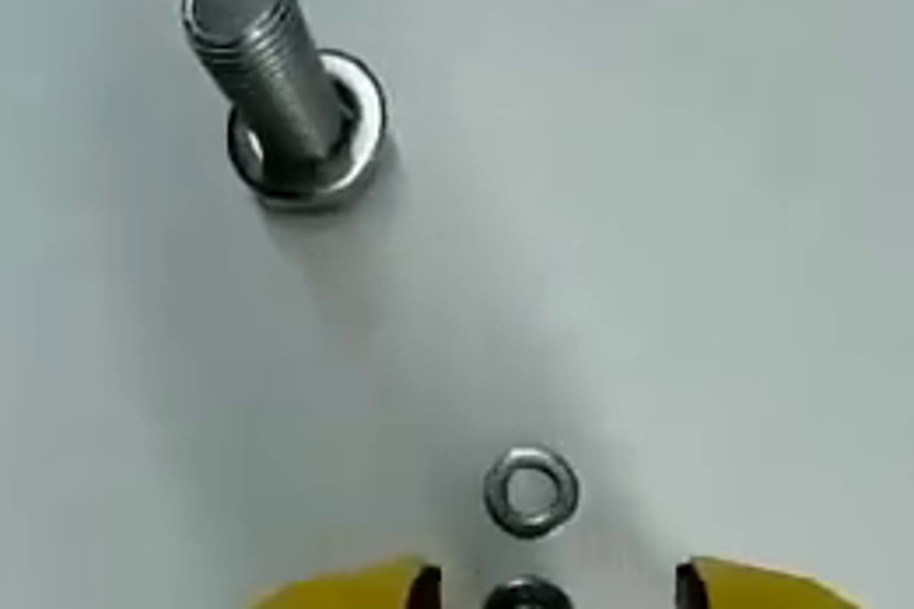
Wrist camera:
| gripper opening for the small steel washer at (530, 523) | 0.020 metres |
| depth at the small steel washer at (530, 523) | 0.150 metres |
